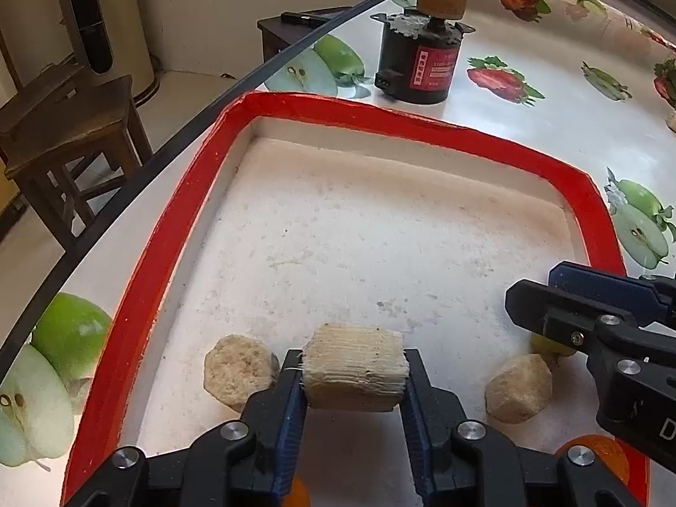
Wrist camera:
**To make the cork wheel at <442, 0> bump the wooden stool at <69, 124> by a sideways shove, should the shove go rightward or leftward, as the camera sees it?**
leftward

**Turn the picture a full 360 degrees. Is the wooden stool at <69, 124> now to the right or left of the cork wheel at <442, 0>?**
left

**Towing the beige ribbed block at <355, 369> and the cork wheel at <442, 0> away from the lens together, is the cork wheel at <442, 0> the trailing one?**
no

